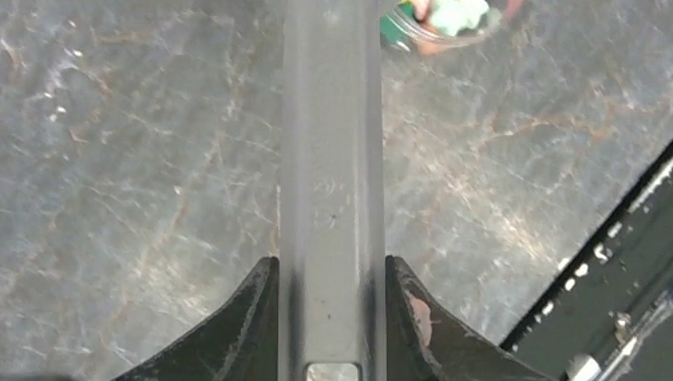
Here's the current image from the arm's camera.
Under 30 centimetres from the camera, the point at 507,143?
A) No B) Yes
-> A
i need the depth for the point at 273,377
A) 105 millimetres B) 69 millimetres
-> A
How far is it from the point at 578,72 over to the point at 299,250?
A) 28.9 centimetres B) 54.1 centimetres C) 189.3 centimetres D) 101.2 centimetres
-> A
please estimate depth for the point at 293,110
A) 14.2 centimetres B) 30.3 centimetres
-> A
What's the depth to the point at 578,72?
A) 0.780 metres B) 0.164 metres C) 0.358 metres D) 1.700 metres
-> C
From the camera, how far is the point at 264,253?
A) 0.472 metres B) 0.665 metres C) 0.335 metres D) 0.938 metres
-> C
